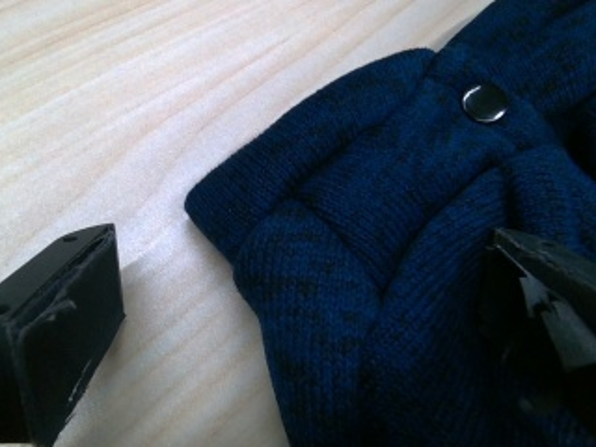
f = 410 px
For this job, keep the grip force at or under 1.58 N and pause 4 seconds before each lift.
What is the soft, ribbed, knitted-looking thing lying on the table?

It is a piece of knit fabric that looks like a garment.

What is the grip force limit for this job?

1.58 N

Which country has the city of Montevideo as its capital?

Uruguay

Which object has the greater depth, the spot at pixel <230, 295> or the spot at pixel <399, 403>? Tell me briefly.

Farther: the spot at pixel <230, 295>

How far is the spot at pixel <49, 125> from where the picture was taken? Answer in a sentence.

That's 11.3 centimetres.

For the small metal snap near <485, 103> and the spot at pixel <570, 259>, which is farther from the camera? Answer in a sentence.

It would be the small metal snap near <485, 103>.

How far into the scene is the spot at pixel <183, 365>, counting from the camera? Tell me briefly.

9.7 centimetres or so.

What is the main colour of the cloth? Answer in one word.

Blue

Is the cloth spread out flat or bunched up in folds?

Bunched up in folds

